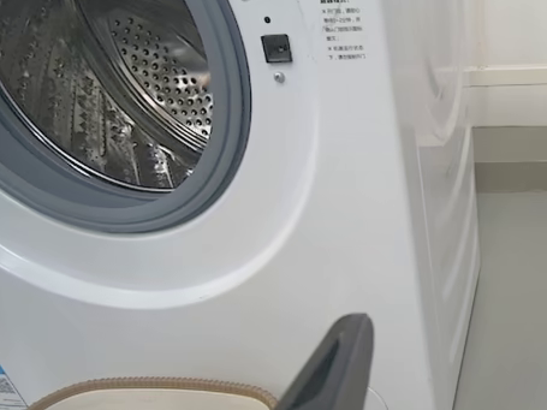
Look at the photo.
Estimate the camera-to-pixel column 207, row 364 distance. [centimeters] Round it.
Approximately 66cm.

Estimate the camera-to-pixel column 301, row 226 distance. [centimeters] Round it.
Approximately 54cm.

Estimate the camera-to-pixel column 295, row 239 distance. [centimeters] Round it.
Approximately 55cm.

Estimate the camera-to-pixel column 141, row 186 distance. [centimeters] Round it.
Approximately 67cm.

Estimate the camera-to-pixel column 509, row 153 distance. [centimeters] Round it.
Approximately 122cm.

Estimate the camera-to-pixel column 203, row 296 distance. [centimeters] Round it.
Approximately 62cm.

